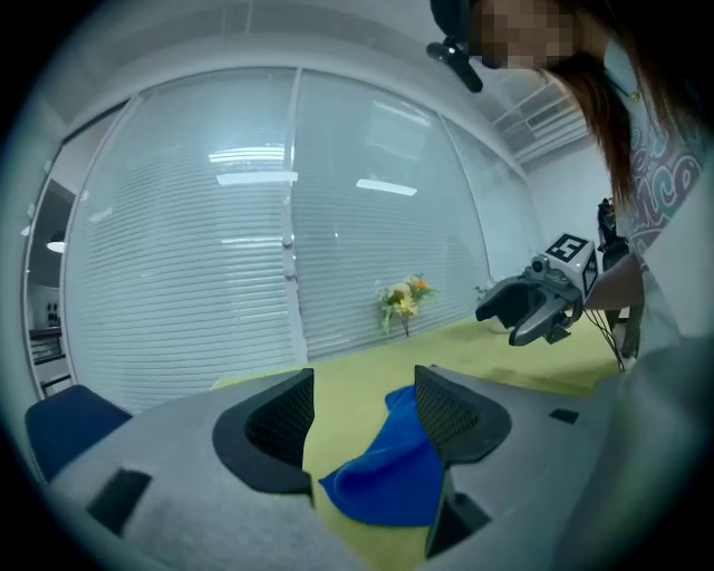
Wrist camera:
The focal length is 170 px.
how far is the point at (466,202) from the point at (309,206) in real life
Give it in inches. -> 35.7 in
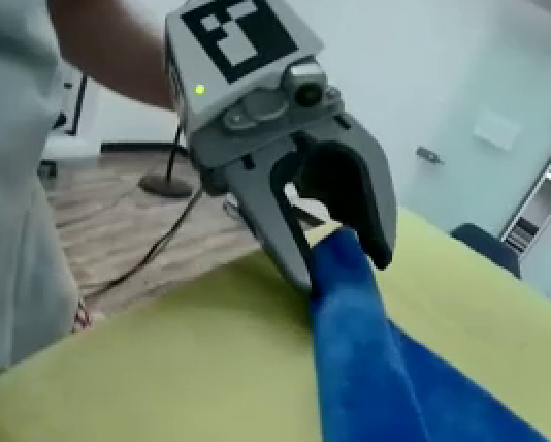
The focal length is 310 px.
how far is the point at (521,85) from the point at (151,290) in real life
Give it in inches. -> 102.8 in
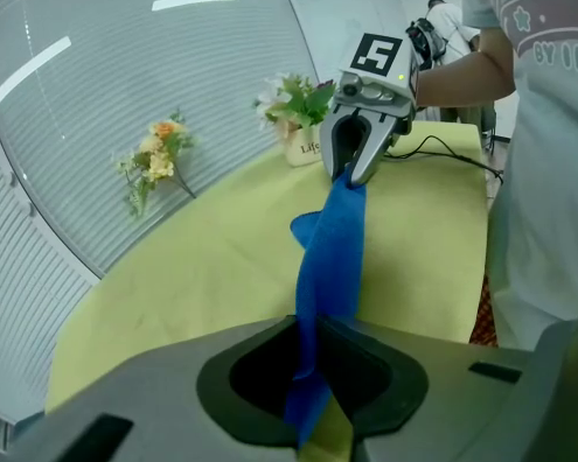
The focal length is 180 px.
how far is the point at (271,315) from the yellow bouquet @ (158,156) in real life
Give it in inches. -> 16.8 in
